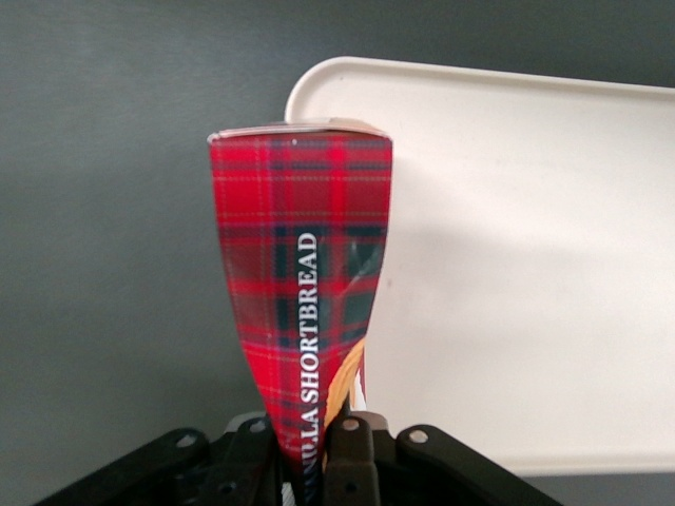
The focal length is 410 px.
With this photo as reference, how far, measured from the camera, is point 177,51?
0.730ft

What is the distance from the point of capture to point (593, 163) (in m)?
0.260

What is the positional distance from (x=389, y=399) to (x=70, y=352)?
0.679ft

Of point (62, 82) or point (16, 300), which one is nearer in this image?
point (62, 82)

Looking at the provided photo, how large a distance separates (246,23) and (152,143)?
8.5 centimetres

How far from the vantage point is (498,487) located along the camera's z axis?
88 millimetres

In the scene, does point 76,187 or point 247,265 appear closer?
point 247,265

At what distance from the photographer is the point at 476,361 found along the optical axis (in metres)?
0.281

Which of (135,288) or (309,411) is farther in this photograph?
(135,288)

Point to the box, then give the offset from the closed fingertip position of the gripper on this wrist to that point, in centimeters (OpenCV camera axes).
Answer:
(306, 284), offset (0.4, -4.6, -6.8)

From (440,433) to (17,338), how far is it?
261 mm

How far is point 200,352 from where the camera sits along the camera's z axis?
0.262 metres

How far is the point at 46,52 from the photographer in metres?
0.216

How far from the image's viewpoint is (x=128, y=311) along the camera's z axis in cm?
25.1

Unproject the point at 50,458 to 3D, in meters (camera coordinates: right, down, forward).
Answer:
(-0.189, 0.130, 0.266)

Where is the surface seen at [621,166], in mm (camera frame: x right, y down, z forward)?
(182, -60, 263)

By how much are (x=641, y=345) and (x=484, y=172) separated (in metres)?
0.178

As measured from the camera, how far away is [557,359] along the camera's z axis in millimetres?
288

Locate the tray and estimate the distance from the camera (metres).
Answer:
[526,264], 0.270 metres
